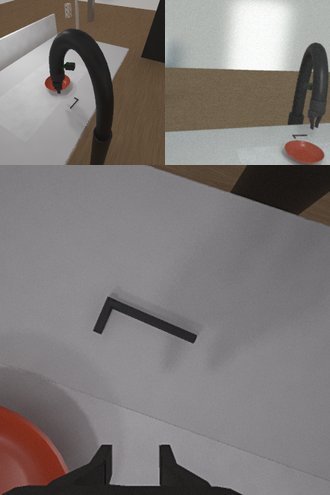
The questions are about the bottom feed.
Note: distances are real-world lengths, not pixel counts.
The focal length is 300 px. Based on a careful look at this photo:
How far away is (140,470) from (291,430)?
12.9 cm

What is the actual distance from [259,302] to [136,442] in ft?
0.504

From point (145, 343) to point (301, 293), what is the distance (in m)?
0.136

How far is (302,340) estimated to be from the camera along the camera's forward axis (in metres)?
0.257

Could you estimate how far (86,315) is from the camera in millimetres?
244

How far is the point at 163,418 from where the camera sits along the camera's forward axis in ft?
0.814

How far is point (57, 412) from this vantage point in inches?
9.50

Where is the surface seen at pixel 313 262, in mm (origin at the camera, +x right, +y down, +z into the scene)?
(122, -56, 258)

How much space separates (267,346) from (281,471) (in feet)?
0.338

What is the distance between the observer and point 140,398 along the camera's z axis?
0.809 ft

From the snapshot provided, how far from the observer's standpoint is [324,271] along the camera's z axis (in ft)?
0.848

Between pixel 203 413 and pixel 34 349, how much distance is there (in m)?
0.148

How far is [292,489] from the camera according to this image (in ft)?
0.837

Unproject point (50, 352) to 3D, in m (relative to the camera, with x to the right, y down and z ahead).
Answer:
(-0.093, 0.018, 0.242)

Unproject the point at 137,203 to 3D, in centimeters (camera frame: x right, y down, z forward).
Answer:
(-2.3, -10.4, 24.7)

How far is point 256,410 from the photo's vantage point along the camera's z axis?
254 mm

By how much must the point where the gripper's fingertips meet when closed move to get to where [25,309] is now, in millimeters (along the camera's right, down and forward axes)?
(-98, -88, 76)

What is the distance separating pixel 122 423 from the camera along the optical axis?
245mm

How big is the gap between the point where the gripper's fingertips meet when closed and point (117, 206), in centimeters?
19.2

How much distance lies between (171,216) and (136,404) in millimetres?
157
